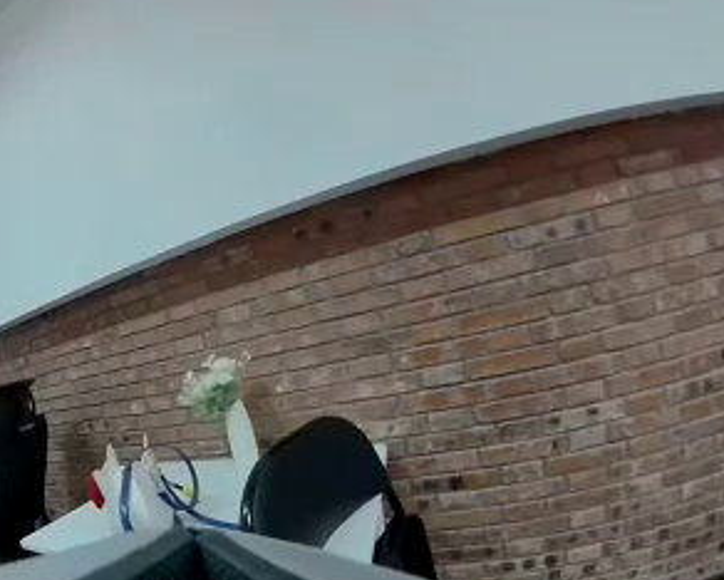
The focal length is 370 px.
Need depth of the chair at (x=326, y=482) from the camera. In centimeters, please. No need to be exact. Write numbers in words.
Fifty-eight centimetres.
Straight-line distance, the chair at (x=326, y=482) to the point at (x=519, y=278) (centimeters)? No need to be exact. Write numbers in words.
Seventy-one centimetres.
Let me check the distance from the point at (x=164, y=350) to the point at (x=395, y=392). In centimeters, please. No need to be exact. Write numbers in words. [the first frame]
Seventy-three centimetres.
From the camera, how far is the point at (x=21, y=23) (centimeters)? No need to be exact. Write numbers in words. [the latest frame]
One hundred nine centimetres.
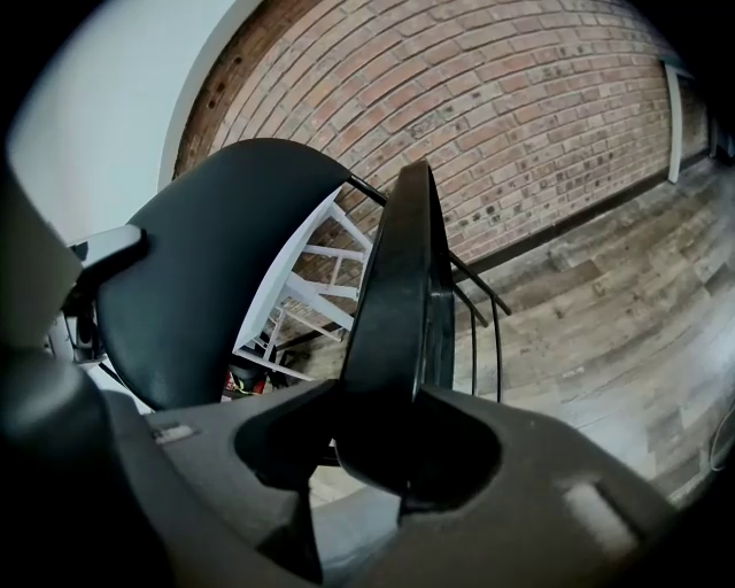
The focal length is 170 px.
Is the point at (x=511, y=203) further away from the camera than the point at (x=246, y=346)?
No.
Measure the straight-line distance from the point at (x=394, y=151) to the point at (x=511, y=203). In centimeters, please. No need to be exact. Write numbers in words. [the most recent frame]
Fifty-one centimetres.
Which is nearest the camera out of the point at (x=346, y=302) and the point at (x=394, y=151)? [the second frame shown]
The point at (x=394, y=151).
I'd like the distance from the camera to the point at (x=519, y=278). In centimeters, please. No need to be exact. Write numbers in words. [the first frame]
One hundred one centimetres.
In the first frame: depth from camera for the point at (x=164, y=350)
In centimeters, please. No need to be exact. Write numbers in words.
One hundred nine centimetres.
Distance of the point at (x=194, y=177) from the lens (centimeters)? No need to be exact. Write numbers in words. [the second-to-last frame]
Ninety-seven centimetres.
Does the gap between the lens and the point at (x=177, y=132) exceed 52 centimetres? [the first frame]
Yes.
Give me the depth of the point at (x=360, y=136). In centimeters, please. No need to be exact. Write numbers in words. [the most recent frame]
Forty-four centimetres.
